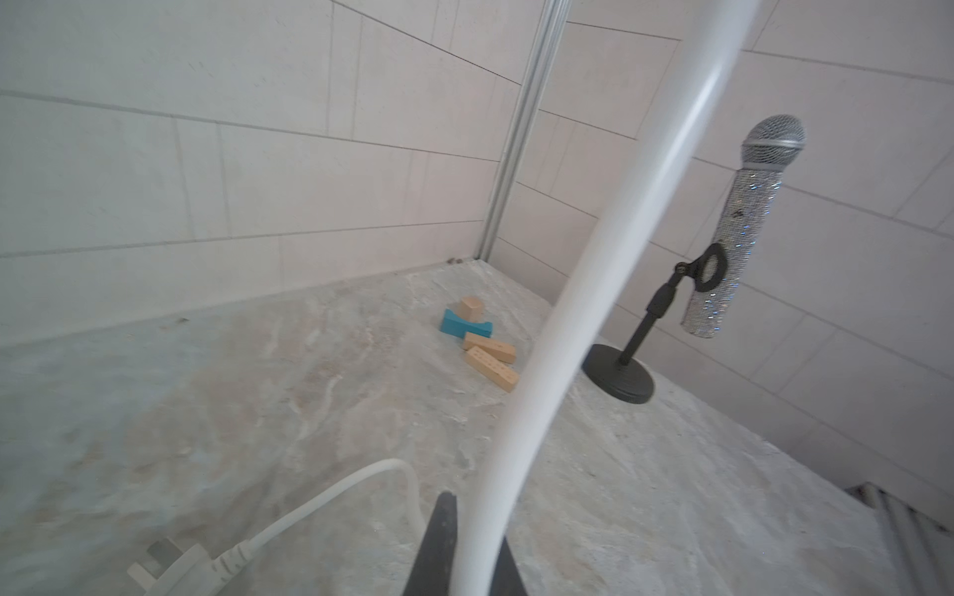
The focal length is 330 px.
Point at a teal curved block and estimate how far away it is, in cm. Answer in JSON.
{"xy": [455, 326], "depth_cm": 47.7}
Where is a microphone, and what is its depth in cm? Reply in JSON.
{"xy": [773, 143], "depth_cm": 33.4}
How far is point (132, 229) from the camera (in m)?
0.338
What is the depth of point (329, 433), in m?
0.305
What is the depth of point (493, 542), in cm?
7.0
